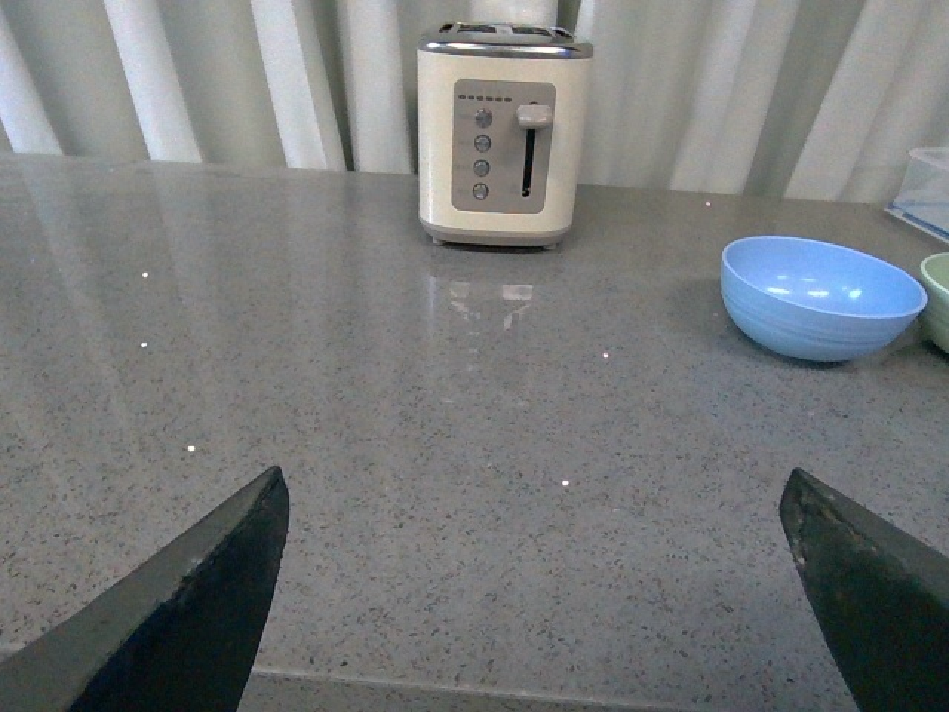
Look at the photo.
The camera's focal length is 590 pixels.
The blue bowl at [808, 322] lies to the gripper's right.
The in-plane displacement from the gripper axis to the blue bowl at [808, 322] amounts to 20.3 centimeters right and 9.3 centimeters down.
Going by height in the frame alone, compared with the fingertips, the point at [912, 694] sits lower.
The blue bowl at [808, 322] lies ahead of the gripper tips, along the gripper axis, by 25.7 centimeters.
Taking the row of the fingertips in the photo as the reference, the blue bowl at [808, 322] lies above it.
